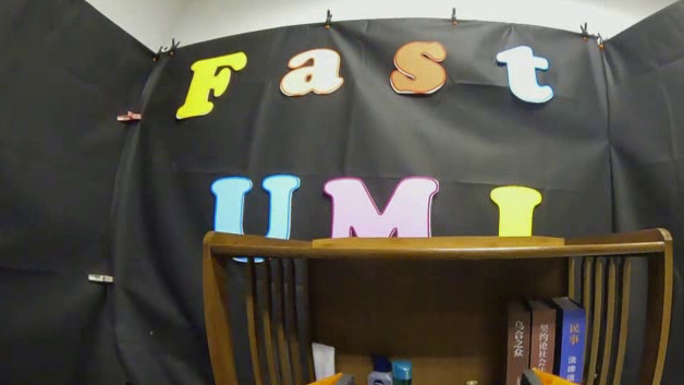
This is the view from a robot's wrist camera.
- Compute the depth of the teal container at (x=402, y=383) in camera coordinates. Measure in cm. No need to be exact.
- 55 cm
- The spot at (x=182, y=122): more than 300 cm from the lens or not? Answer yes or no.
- no
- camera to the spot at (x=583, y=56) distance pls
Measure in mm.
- 1157 mm
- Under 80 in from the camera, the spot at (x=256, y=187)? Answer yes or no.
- yes
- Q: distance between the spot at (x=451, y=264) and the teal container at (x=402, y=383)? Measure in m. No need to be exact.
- 0.28 m
